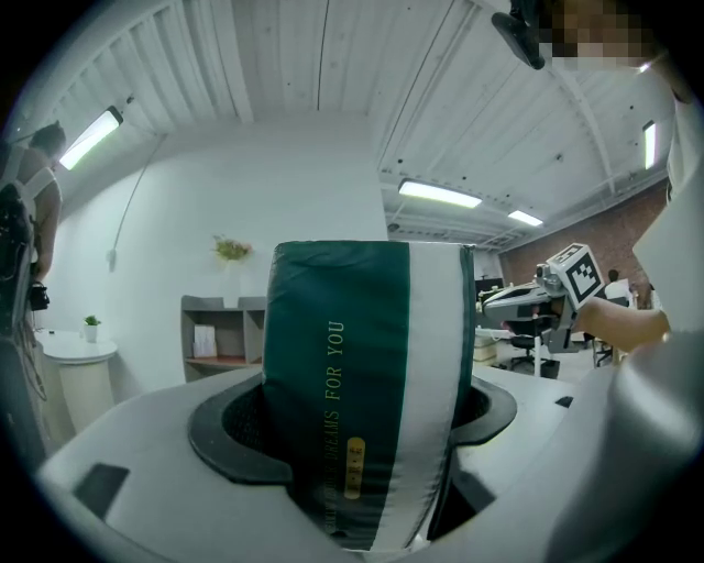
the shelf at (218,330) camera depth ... 63.0 cm
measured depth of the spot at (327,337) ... 7.7 cm
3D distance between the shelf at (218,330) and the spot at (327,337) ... 85.4 cm
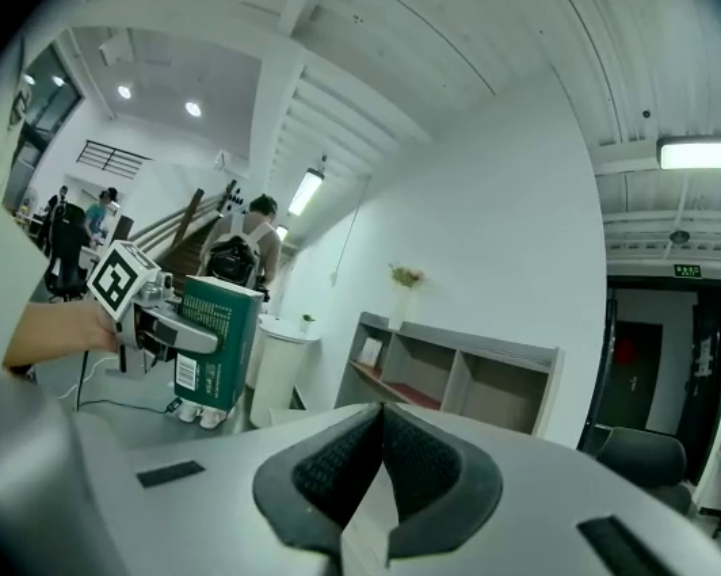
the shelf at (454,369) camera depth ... 51.3 cm
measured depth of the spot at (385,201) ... 163.4 cm
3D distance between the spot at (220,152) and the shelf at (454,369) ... 732.0 cm
